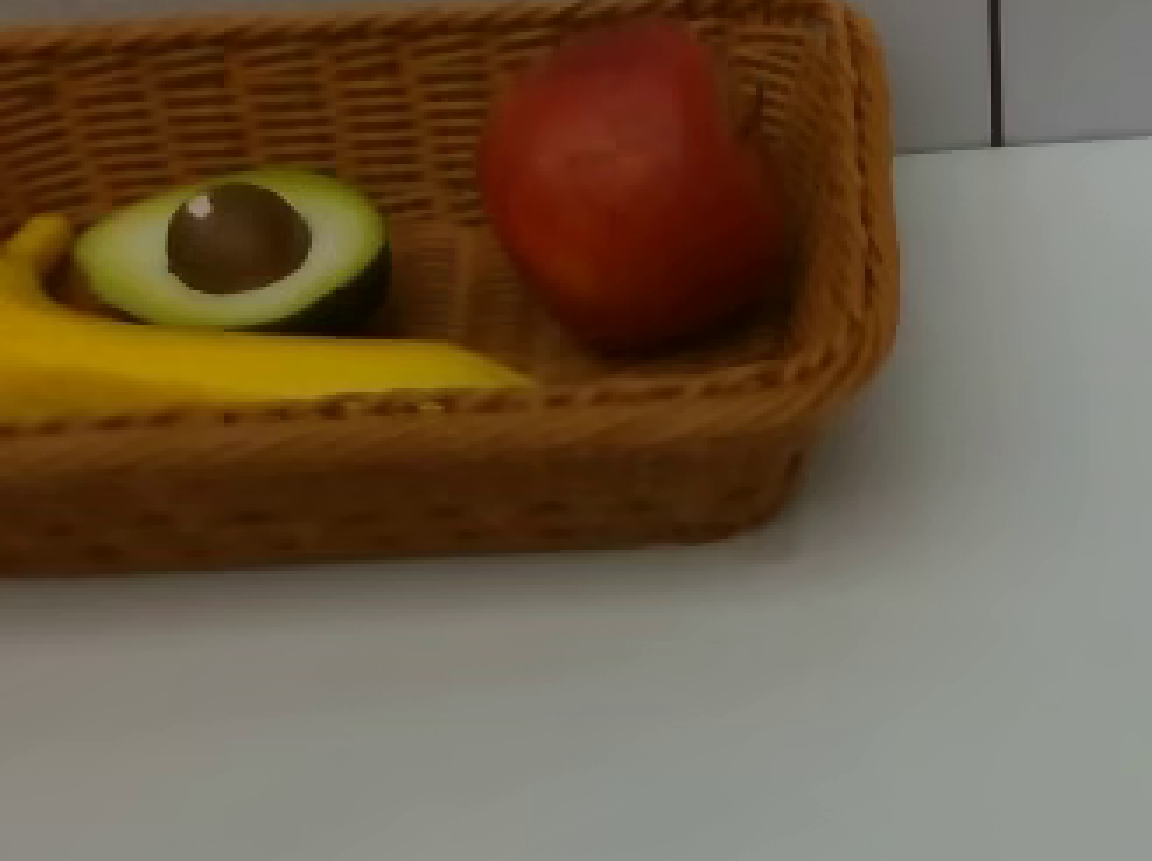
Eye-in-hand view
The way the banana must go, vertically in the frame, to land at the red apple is up.
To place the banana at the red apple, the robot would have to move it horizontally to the right in the image.
